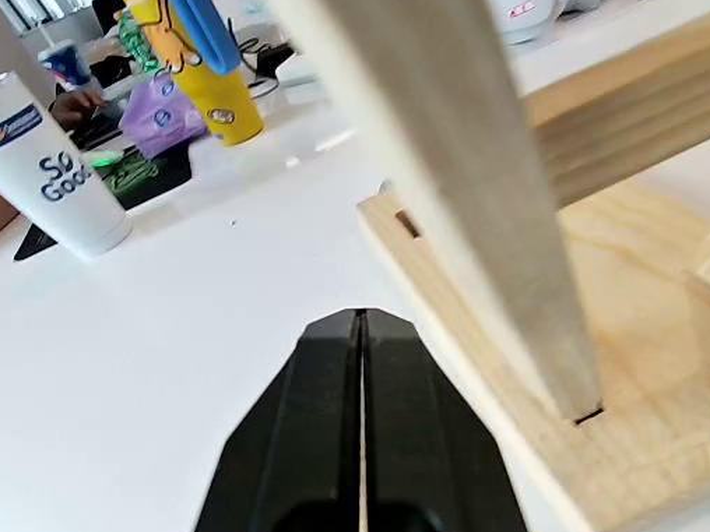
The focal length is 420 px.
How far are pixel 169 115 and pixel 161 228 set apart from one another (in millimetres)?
247

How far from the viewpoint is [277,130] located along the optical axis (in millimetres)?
568

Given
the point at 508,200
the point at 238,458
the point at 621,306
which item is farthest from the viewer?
the point at 621,306

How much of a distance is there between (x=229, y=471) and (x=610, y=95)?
0.329 feet

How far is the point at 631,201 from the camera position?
22.0cm

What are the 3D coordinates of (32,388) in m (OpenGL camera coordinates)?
(-0.238, -0.091, -0.308)

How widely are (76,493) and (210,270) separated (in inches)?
7.01

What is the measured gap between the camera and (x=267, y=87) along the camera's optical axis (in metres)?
0.73

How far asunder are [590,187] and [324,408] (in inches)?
3.29

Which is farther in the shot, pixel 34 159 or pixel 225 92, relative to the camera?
pixel 225 92

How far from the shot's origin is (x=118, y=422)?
25.5cm

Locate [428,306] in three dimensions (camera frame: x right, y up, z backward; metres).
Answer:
(0.037, -0.021, -0.214)

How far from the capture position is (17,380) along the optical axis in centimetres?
32.2

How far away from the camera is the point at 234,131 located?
1.878 ft

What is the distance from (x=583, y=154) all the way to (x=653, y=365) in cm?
10.3

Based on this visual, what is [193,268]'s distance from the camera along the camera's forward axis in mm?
363

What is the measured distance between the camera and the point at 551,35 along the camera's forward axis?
0.49 m

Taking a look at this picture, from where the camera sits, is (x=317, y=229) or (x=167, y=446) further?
(x=317, y=229)

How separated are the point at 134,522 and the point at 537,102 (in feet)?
0.80

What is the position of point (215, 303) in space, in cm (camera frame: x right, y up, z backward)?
(-10.4, -2.9, -31.5)

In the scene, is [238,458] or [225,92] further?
[225,92]

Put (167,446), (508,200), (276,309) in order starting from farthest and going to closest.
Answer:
(276,309) → (167,446) → (508,200)

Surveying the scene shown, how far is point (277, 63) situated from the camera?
777 millimetres
